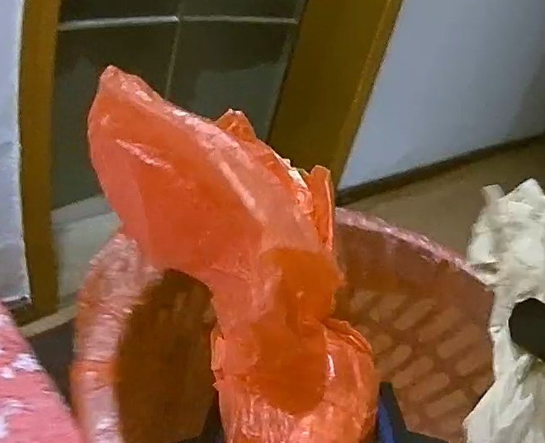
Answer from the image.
Determine whether the red slotted basket at (416, 347) is located at a distance greater than 0.22 meters from the camera. (Y/N)
Answer:
Y
The spot at pixel (452, 245) — depth? (in metres)
Answer:
1.82 meters
Which has the larger distance to the camera, the spot at pixel (182, 69) or the spot at pixel (443, 232)?
Answer:
the spot at pixel (443, 232)
Tell which is farther away: the orange plastic bag at (284, 380) or the spot at pixel (459, 94).
Answer:
the spot at pixel (459, 94)
